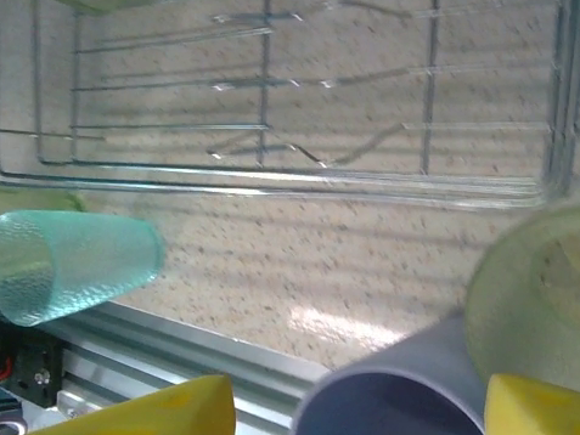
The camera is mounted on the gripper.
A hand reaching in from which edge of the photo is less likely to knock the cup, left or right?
right

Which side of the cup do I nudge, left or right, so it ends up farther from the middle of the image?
right

